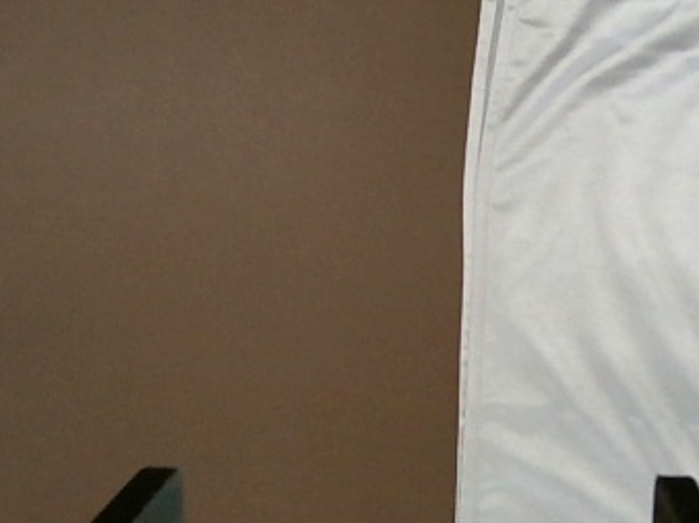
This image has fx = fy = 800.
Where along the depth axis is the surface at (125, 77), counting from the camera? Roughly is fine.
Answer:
63 cm
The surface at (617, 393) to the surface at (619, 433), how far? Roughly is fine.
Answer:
3 cm
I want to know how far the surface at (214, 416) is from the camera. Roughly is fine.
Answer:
65 cm
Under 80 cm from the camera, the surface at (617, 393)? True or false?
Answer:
true
